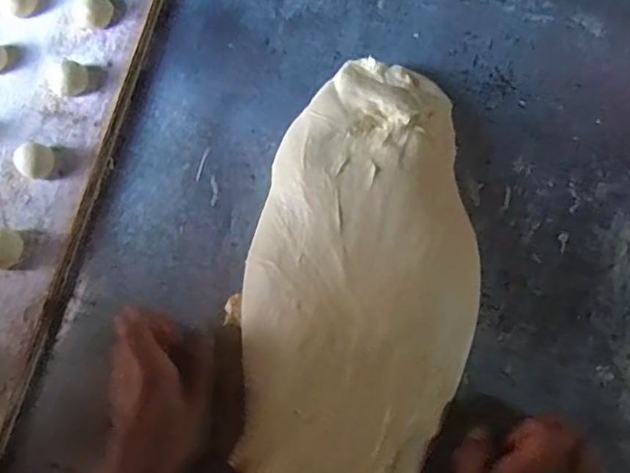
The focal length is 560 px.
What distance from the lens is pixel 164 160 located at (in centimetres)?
50.8

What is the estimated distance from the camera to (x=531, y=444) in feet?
1.320

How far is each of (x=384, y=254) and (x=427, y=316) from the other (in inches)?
2.21

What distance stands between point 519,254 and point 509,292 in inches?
1.35

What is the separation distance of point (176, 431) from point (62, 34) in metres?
0.384

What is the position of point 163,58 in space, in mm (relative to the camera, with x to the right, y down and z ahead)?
(-148, -173, 532)

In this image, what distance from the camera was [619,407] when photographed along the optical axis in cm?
44.8

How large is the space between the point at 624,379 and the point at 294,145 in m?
0.323

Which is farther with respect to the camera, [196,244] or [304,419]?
[196,244]

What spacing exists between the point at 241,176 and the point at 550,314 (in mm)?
290

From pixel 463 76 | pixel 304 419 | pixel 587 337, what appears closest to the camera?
pixel 304 419

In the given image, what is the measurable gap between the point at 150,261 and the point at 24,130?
17.2 cm

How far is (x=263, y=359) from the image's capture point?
438 millimetres

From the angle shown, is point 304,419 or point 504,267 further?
point 504,267

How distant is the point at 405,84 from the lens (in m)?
0.498

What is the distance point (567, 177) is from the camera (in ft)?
1.639

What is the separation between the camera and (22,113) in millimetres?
506

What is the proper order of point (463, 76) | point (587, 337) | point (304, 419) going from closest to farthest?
point (304, 419), point (587, 337), point (463, 76)

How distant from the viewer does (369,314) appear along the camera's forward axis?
42.8cm

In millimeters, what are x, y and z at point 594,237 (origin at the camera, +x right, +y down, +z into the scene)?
(238, 0, 487)

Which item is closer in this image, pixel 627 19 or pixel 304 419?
pixel 304 419

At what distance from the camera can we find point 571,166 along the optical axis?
501 mm

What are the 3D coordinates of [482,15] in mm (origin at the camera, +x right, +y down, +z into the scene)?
(163, -216, 546)
